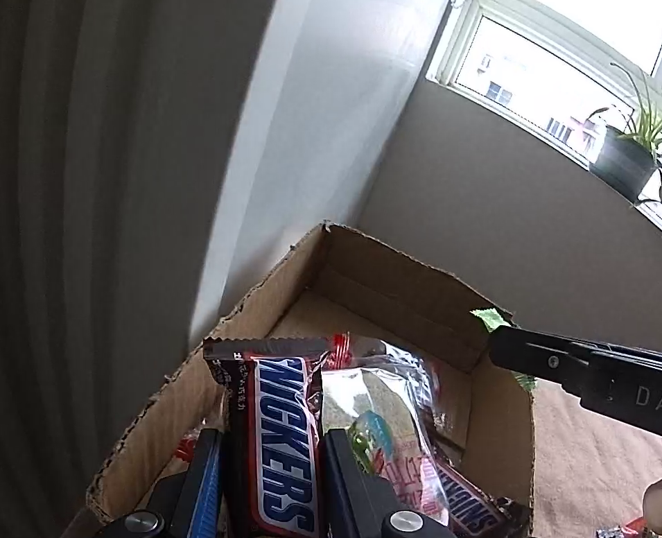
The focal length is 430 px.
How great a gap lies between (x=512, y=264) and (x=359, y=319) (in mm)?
554

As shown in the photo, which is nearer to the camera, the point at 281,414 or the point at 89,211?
the point at 281,414

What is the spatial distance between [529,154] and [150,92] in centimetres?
70.8

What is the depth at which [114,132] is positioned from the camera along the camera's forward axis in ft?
0.483

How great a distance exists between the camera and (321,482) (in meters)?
0.097

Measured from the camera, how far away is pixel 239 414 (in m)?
0.109

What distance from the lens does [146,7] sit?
121 millimetres

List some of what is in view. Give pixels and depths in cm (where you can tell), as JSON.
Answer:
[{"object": "potted plant", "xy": [629, 155]}, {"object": "open cardboard box", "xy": [511, 398], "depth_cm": 24.8}]

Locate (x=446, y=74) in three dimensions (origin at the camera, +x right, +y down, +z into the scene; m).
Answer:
(0.403, -0.663, 1.307)

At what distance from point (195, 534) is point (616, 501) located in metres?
0.371

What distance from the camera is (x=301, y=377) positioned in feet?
0.395

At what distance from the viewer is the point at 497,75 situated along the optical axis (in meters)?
1.304

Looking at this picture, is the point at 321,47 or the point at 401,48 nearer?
the point at 321,47

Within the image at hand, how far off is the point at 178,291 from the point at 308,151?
13.7 cm

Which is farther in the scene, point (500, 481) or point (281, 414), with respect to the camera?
point (500, 481)

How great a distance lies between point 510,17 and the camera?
3.812 ft

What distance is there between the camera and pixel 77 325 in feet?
0.677

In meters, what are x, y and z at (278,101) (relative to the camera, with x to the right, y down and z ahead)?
(-0.020, -0.072, 0.172)
